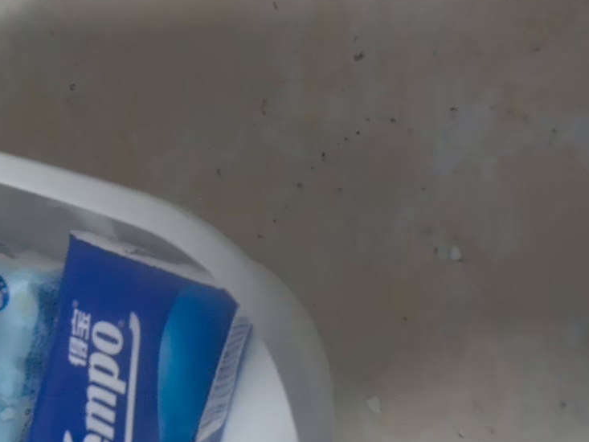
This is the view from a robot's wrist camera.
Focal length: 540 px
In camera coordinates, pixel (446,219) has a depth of 14.9 cm.
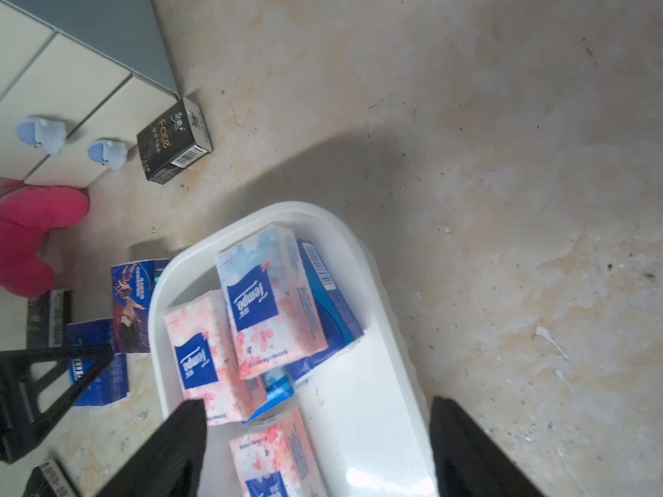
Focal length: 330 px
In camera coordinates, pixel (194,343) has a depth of 20.5 cm.
